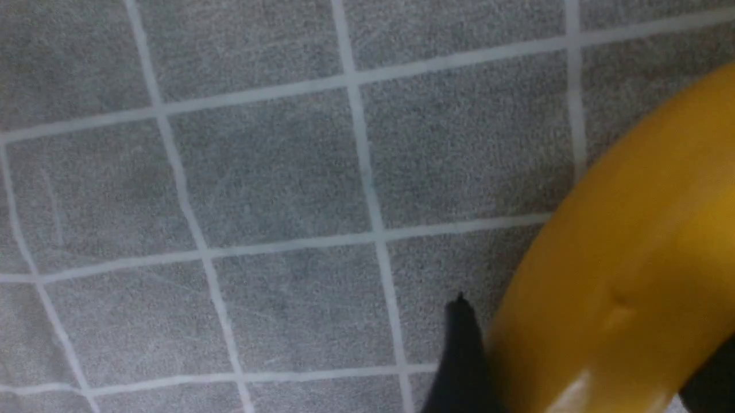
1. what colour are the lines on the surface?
they're a pale whitish grey.
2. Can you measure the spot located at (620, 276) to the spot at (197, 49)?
That's roughly 11.1 cm.
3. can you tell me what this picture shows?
it shows a close-up of a grey surface with a pale grid pattern, with a blurry, curved yellow-orange object on the right and something dark at the bottom edge.
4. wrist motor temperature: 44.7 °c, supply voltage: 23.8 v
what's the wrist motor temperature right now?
44.7 °c
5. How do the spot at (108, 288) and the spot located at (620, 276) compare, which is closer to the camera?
The spot located at (620, 276), I think.
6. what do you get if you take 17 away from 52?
52 minus 17 is 35.
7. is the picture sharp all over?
no, the right side is quite blurry while the surface on the left is clearer.
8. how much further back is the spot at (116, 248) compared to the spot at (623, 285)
It's 6.7 cm farther away.
